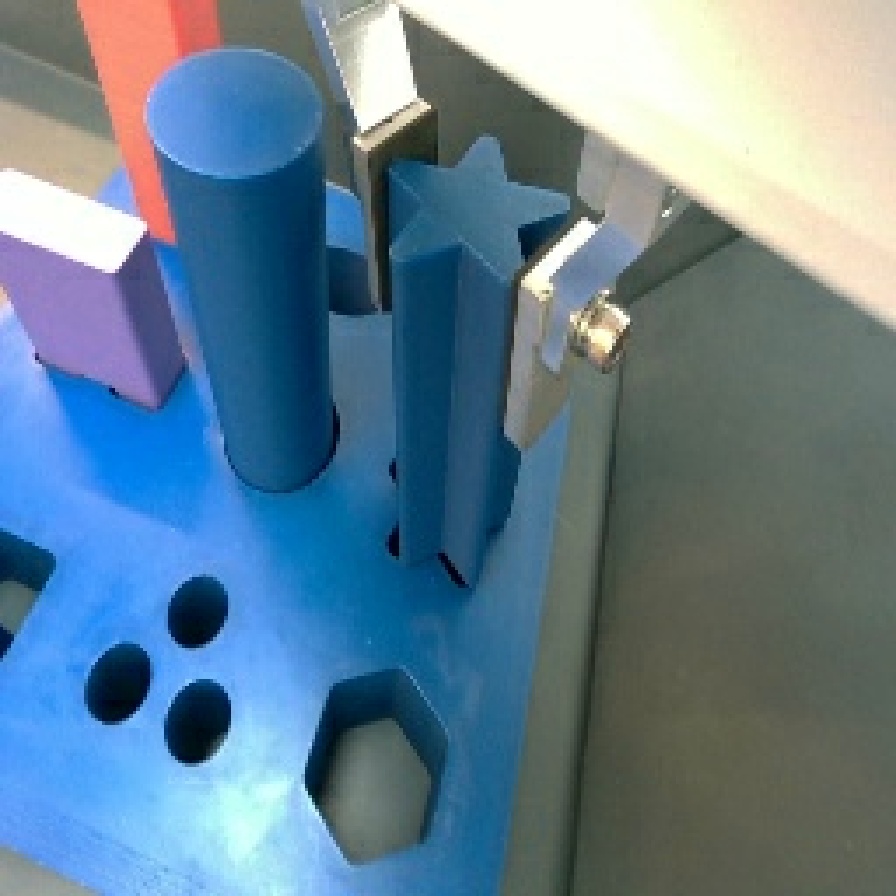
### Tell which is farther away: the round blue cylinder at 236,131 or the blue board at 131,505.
blue board

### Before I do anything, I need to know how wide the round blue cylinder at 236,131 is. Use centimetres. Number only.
3.5

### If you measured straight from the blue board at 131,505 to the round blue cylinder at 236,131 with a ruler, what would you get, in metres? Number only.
0.113

